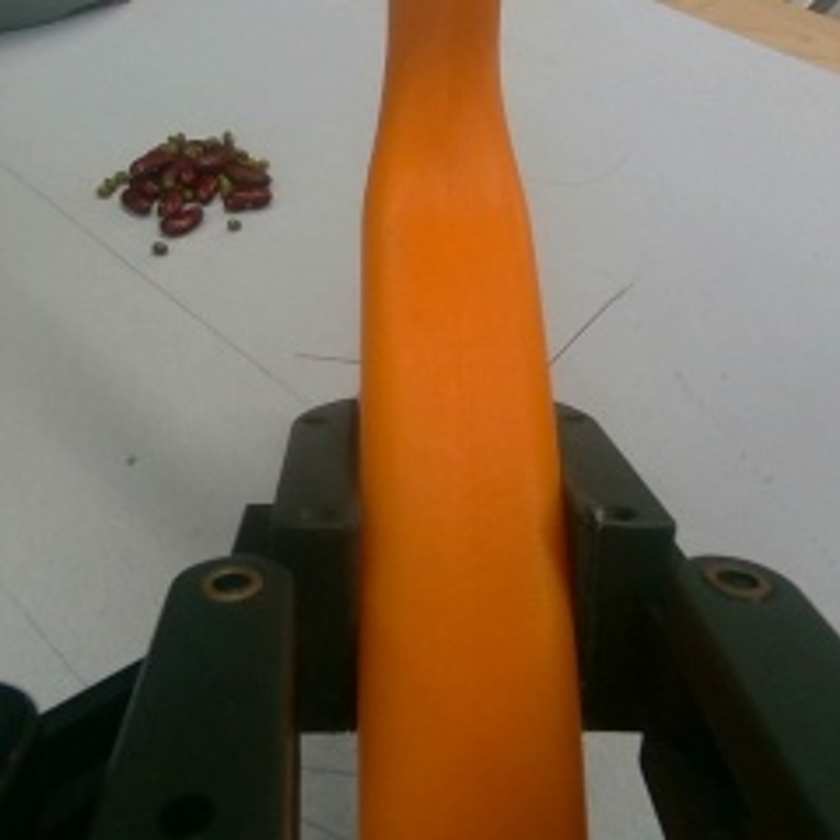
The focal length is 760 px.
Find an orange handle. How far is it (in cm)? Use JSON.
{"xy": [470, 722], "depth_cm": 7.2}
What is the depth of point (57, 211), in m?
0.27
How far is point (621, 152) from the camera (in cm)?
30.3
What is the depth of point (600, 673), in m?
0.08
